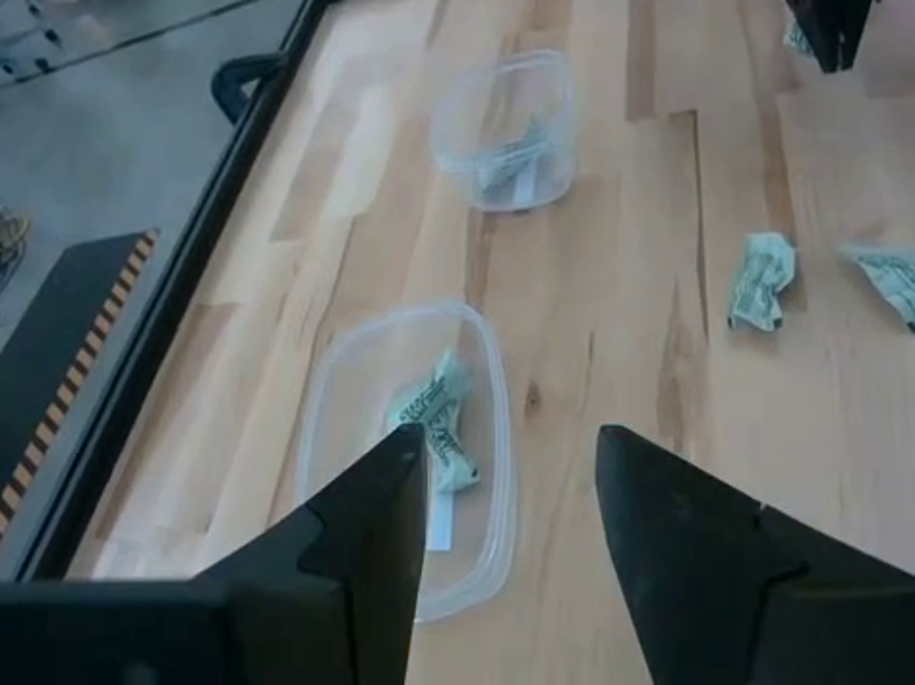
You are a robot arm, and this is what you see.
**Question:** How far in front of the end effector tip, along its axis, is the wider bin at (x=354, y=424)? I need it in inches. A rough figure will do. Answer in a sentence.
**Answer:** The gripper's remaining advance to be level with the wider bin at (x=354, y=424) is 8 inches.

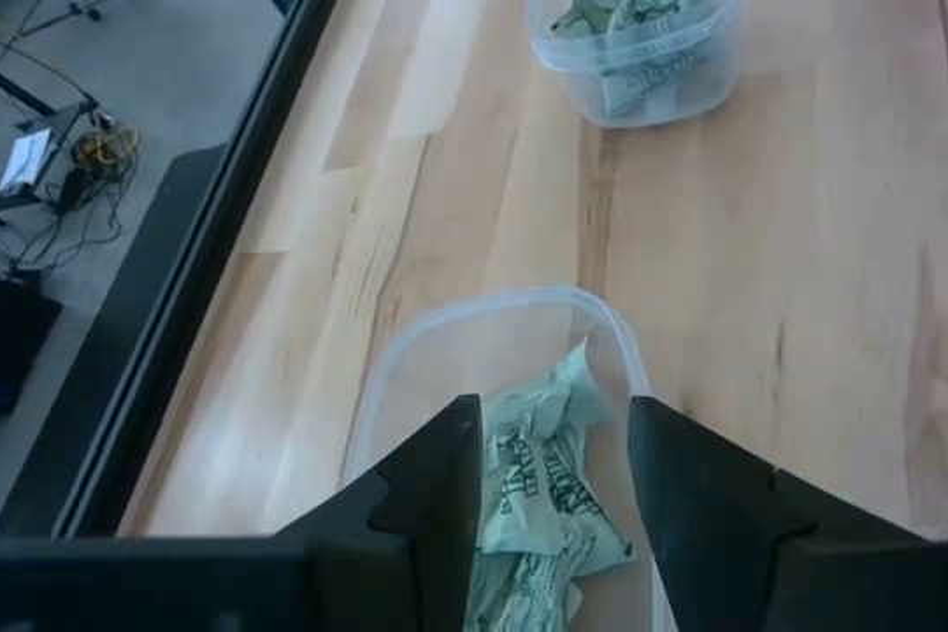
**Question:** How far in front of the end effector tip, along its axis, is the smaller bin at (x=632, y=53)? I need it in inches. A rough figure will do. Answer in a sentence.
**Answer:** The gripper's remaining advance to be level with the smaller bin at (x=632, y=53) is 5 inches.

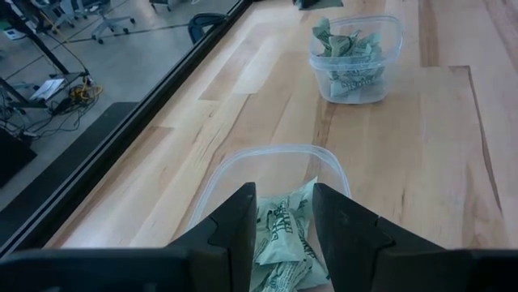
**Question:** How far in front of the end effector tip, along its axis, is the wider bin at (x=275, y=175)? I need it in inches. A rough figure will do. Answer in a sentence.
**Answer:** The gripper's remaining advance to be level with the wider bin at (x=275, y=175) is 5 inches.

